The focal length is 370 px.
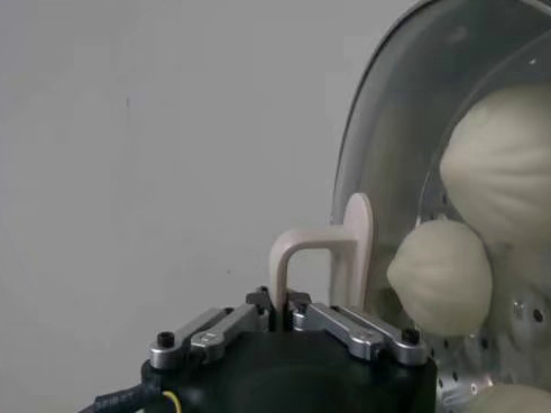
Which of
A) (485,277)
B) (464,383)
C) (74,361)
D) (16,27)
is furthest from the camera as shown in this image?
(74,361)

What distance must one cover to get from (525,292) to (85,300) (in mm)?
504

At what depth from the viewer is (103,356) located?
1.674 ft

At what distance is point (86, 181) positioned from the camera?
1.572 ft

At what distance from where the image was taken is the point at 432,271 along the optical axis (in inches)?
9.18

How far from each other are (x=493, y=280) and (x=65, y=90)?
50.7cm

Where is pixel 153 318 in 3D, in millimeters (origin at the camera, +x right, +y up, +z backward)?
(-173, -157, -508)

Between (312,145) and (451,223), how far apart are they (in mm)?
273

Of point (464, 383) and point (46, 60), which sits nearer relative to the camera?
point (464, 383)

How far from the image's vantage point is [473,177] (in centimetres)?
18.1

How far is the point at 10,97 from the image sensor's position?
0.459 m

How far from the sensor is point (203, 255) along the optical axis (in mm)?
502

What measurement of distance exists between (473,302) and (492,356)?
0.039m

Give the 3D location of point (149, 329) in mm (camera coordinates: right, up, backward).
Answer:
(-178, -174, -510)

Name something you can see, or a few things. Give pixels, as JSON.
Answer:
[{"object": "glass lid", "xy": [388, 146]}]

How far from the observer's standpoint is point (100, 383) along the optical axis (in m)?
0.515

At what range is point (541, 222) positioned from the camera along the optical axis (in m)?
0.169

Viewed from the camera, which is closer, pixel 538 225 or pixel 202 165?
pixel 538 225
